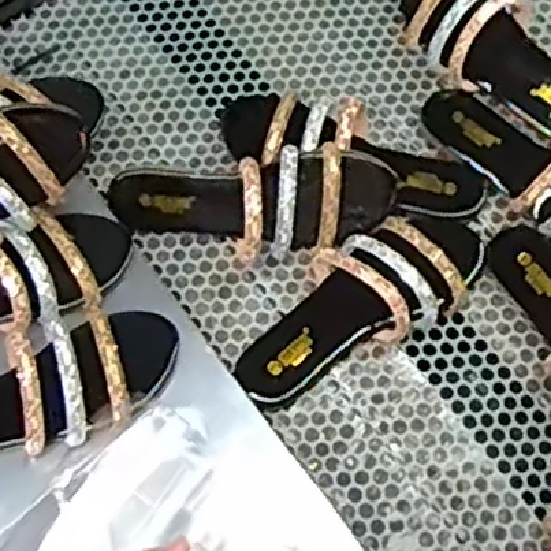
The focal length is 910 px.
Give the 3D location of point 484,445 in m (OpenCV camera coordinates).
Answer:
(0.173, 0.140, 0.759)

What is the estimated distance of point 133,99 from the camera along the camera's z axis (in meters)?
0.882

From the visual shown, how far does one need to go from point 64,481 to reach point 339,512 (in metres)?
0.220

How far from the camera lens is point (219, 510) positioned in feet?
2.260

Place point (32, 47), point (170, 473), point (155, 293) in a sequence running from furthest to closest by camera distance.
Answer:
point (32, 47) → point (155, 293) → point (170, 473)

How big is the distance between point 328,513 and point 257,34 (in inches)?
18.55

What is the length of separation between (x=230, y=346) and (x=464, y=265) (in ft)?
0.720

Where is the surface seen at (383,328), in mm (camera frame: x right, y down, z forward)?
(92, 46, 782)

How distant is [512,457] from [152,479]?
295 mm

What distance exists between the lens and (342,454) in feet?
2.476

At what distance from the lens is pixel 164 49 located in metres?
0.898

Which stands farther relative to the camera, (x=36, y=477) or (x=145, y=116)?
(x=145, y=116)

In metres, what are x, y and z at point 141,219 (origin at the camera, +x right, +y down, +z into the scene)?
(-0.120, -0.050, 0.813)

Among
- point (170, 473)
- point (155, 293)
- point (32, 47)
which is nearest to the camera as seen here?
point (170, 473)

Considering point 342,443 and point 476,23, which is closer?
point 342,443

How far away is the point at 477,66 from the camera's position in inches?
34.45

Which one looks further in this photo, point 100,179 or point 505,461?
point 100,179

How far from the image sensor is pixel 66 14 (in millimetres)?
913

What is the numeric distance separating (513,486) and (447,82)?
38.3 centimetres

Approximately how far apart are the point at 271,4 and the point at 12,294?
41.2 centimetres

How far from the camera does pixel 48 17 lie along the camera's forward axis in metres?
0.911

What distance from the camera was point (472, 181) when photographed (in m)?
0.848

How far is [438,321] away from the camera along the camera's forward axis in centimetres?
79.7
